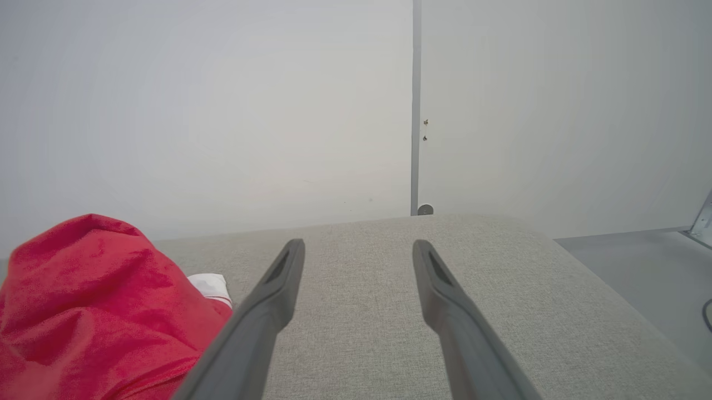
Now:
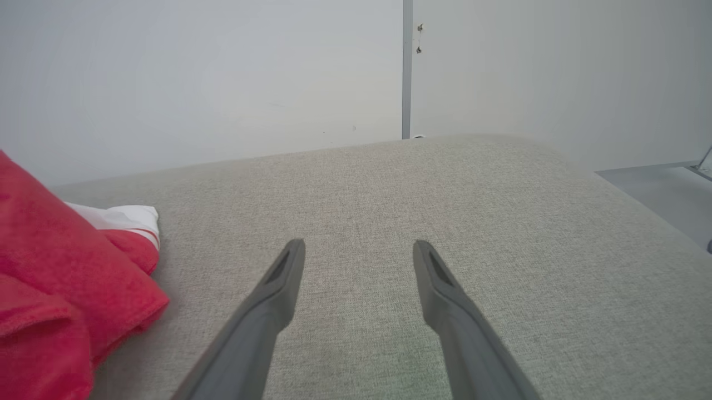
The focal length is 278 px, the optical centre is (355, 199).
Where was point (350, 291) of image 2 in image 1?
[372, 350]
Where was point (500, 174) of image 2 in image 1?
[487, 257]
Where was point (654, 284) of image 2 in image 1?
[591, 355]
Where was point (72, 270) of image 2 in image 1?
[202, 330]
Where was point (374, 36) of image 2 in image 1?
[388, 131]
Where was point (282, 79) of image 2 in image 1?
[313, 161]
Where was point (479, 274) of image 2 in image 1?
hidden
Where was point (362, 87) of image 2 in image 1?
[377, 168]
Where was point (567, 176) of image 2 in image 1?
[540, 260]
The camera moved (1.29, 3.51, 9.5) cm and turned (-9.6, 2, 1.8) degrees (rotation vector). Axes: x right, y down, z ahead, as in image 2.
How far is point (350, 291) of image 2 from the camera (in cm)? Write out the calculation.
In image 1: (372, 350)
Lens distortion: small
Corrected for the turn = (372, 350) rotated by (9.6, -2, -1.8) degrees = (365, 294)
Shift in x = 365 - 350 = 15 px
Pixels from centre = 365 - 355 = 10 px
Depth = (focal length * move right - pixels from centre * move ahead) / shift = (278 * 1.29 - 10 * 9.5) / 15 = (358.62 - 95) / 15 = 263.62 / 15 = 17.6 cm
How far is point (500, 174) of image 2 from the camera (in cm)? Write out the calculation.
In image 1: (487, 257)
Lens distortion: small
Corrected for the turn = (487, 257) rotated by (9.6, -2, -1.8) degrees = (474, 205)
Shift in y = 205 - 174 = 31 px
Pixels from centre = 205 - 199 = 6 px
Depth = (focal length * move down - pixels from centre * move ahead) / shift = (278 * 3.51 - 6 * 9.5) / 31 = (975.78 - 57) / 31 = 918.78 / 31 = 29.6 cm
